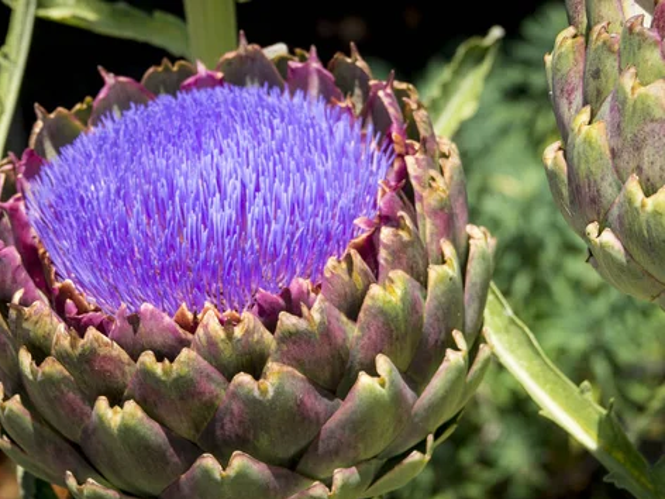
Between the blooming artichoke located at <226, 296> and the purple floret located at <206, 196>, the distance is 2.5 cm.
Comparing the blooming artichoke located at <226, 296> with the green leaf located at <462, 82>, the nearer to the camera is the blooming artichoke.
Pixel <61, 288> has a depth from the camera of 43.5 cm.
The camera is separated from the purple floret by 43.7 cm.
